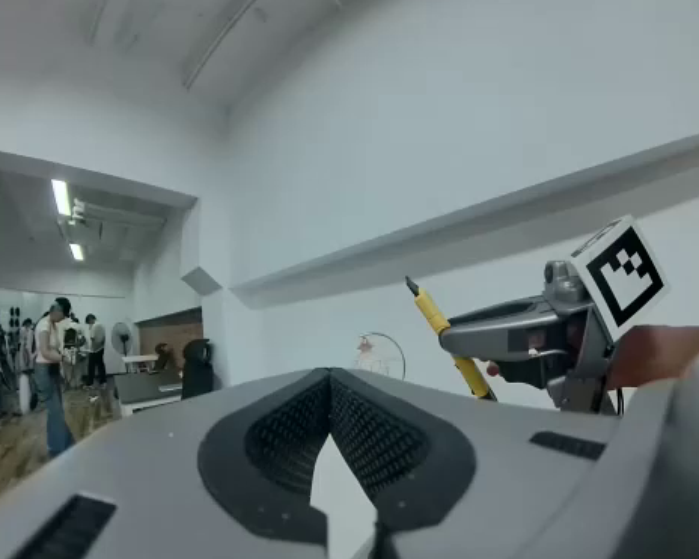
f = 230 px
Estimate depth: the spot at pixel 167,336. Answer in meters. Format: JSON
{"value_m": 2.84}

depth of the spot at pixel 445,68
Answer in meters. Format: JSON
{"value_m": 0.64}

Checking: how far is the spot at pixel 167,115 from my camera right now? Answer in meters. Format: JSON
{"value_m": 1.14}

